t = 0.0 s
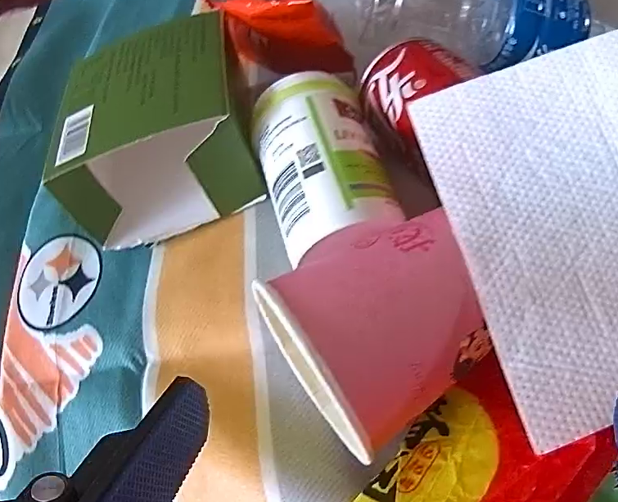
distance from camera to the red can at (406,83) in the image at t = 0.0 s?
I'd estimate 206 mm.
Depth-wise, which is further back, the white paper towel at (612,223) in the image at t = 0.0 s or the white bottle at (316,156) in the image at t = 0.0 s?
That would be the white bottle.
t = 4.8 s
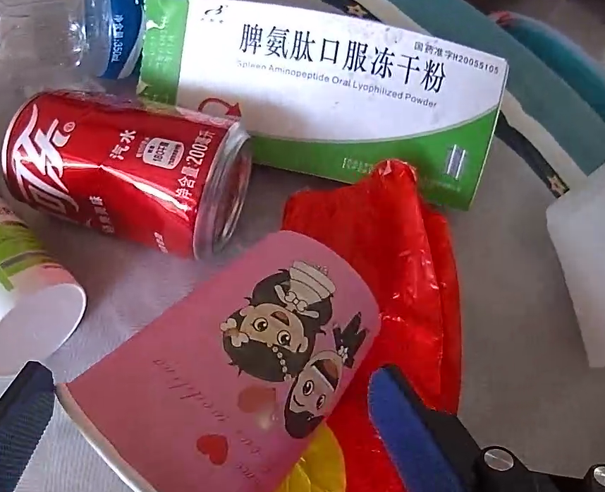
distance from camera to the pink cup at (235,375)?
Depth: 100 mm.
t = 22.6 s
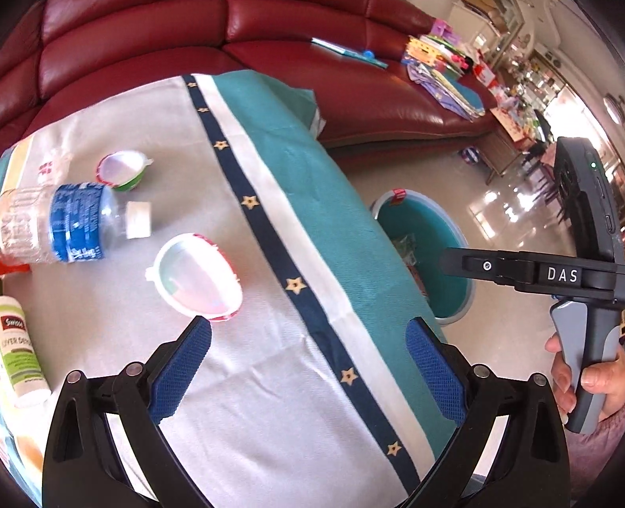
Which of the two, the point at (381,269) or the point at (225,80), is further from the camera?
Probably the point at (225,80).
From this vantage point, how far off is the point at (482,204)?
Somewhere near 1351 mm.
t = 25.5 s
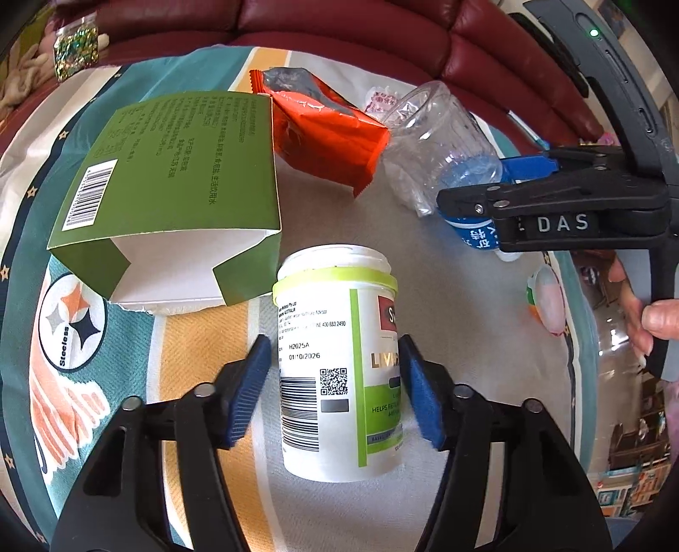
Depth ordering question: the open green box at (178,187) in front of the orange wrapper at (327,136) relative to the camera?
Yes
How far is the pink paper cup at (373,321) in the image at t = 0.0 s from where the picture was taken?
Roughly 145 mm from the viewpoint.
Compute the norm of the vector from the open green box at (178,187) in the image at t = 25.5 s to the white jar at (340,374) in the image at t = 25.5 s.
About 85 mm apart.
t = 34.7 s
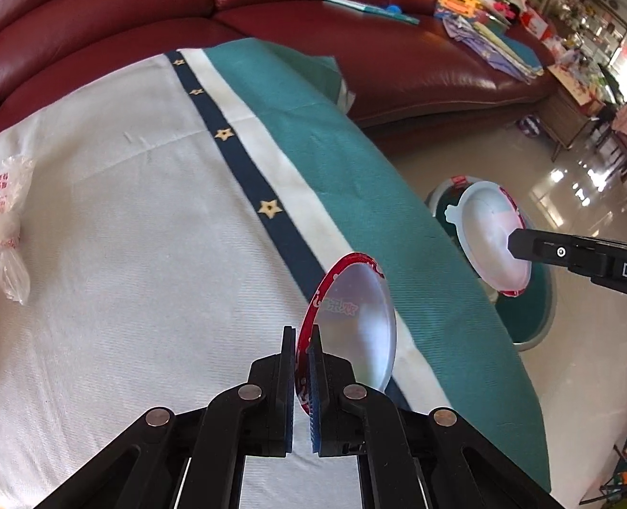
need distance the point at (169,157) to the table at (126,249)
Approximately 87 mm.
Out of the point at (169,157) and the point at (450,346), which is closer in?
The point at (450,346) is closer to the camera.
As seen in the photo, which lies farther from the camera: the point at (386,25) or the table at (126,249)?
The point at (386,25) is the farther one.
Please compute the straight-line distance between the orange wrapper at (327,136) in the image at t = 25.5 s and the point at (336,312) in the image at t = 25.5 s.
Close to 91 mm.
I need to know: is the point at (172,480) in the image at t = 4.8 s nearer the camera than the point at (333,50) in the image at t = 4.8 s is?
Yes
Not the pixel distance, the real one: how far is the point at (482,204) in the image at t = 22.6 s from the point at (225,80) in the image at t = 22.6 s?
Around 1671 mm.
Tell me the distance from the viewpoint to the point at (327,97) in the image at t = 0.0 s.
215 mm from the camera.
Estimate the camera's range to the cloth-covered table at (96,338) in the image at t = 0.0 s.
Looks like 231 mm.
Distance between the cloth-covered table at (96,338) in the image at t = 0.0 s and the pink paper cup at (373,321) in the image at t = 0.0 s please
~153 mm
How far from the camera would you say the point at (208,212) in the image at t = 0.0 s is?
The depth is 245 mm.
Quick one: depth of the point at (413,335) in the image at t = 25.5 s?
The depth is 150 mm.
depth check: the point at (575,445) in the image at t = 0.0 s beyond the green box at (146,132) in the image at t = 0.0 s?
No
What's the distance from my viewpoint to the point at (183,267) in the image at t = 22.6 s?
About 168 mm.
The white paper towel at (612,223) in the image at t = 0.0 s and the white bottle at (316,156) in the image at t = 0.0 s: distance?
My estimate is 114 mm.
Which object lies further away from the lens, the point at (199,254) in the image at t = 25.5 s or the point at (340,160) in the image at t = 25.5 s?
That would be the point at (340,160) in the image at t = 25.5 s.
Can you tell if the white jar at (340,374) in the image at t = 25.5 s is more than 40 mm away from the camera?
Yes
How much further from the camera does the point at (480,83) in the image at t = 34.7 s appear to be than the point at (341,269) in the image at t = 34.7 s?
Something like 543 mm.
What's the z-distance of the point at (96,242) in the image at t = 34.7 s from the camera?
It's about 169 mm away.
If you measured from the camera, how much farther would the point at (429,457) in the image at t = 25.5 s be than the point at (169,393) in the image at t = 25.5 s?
Approximately 23 mm.
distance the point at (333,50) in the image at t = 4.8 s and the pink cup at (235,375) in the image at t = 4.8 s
I'd say 132 mm.
